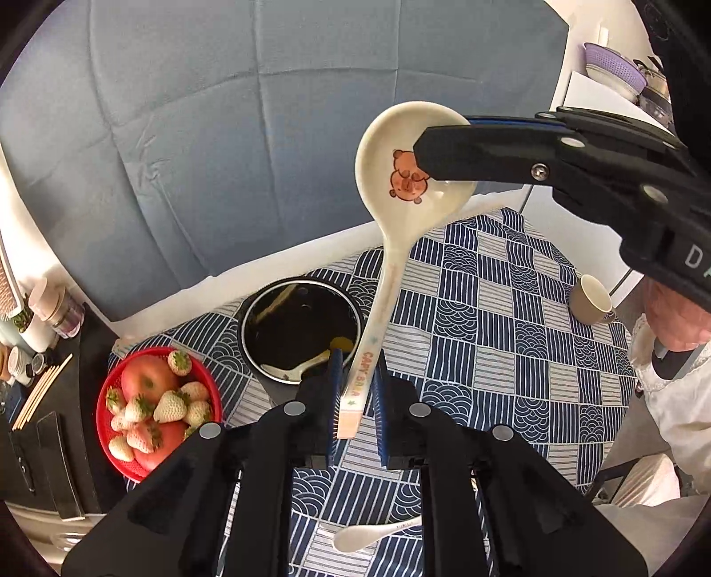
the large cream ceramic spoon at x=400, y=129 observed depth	75 mm
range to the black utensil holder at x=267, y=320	245 mm
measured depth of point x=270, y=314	247 mm
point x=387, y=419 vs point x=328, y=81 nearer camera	point x=387, y=419
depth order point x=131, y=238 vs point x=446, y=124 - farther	point x=131, y=238
